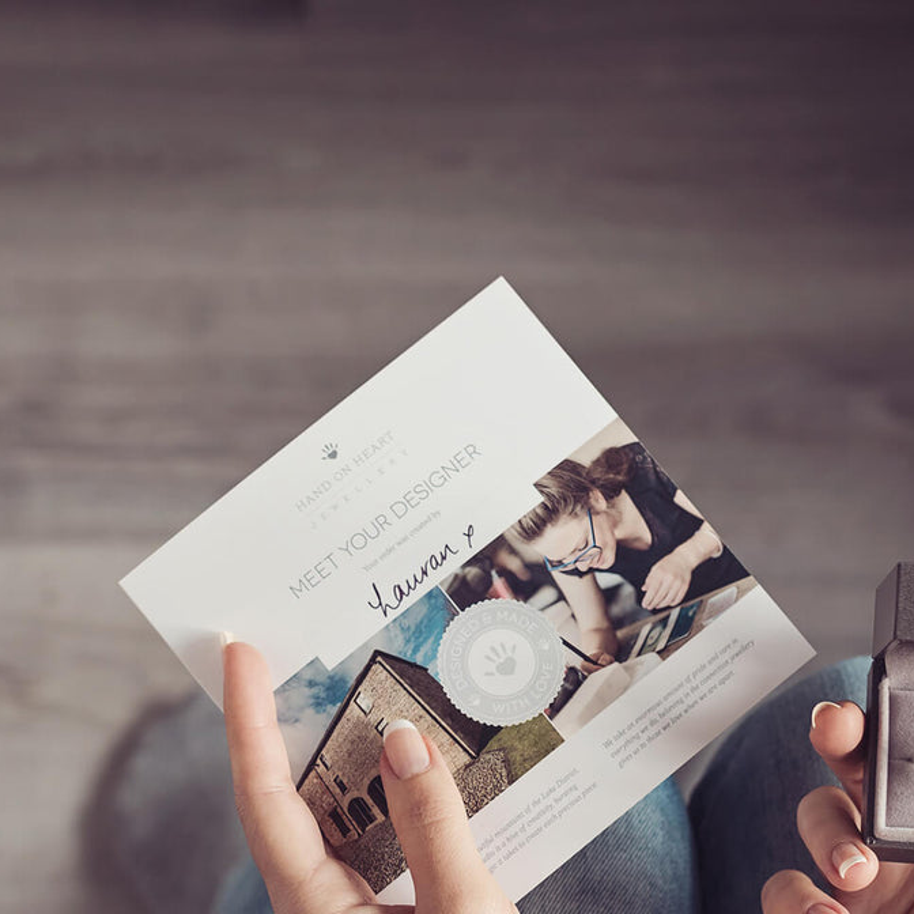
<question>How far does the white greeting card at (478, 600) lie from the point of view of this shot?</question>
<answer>Roughly 46.4 centimetres</answer>
